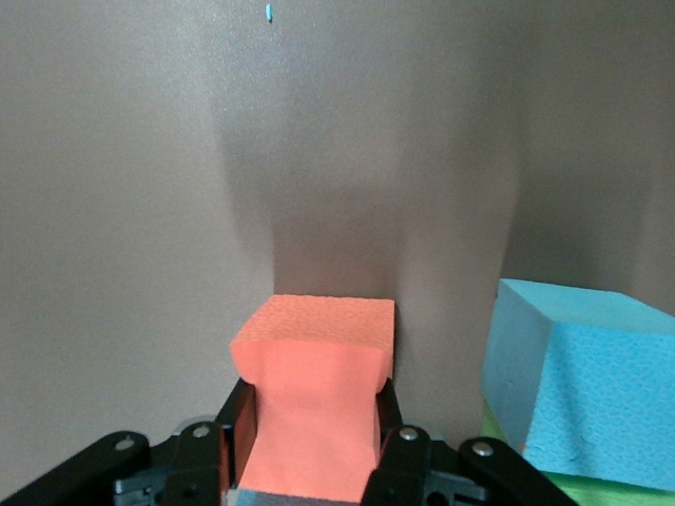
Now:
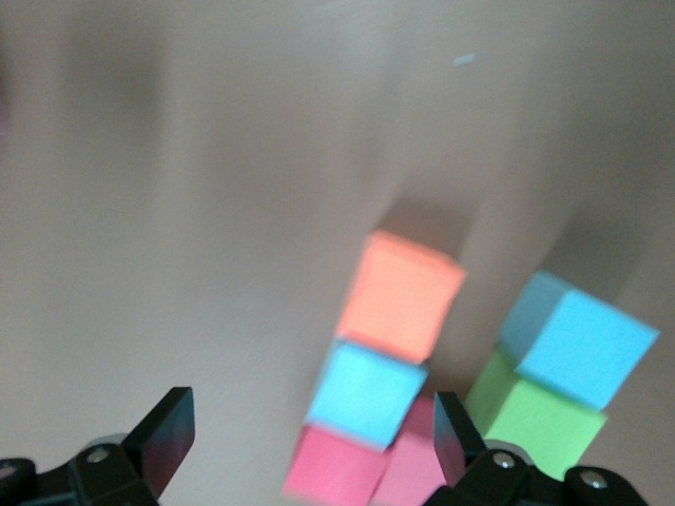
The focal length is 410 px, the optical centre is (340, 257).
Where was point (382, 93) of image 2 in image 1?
[163, 112]
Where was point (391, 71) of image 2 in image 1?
[162, 75]
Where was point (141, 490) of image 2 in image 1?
on the gripper
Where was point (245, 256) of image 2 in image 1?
[84, 407]
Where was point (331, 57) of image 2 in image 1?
[68, 89]
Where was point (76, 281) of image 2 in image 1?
out of view
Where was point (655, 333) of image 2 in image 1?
out of view
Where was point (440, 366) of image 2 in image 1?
hidden
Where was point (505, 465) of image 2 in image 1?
on the gripper
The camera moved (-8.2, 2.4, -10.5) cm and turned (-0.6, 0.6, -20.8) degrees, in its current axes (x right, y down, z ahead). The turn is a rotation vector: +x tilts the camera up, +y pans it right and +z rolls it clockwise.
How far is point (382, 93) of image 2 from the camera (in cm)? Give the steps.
Match in image 1: (163, 112)
Lens distortion: small
With the camera's turn undone = (163, 112) rotated by (0.6, -0.6, 20.8) degrees = (222, 52)
Shift in x = 222 - 382 = -160 px
Pixels from centre = 222 - 340 = -118 px
Depth = (focal length * move right - pixels from centre * move ahead) / shift = (410 * (-8.2) - (-118) * (-10.5)) / (-160) = (-3362 - 1239) / (-160) = -4601 / (-160) = 28.8 cm
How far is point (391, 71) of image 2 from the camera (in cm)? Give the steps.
Match in image 1: (162, 75)
Lens distortion: small
With the camera's turn undone = (162, 75) rotated by (0.6, -0.6, 20.8) degrees = (234, 17)
Shift in x = 234 - 391 = -157 px
Pixels from centre = 234 - 340 = -106 px
Depth = (focal length * move right - pixels from centre * move ahead) / shift = (410 * (-8.2) - (-106) * (-10.5)) / (-157) = (-3362 - 1113) / (-157) = -4475 / (-157) = 28.5 cm
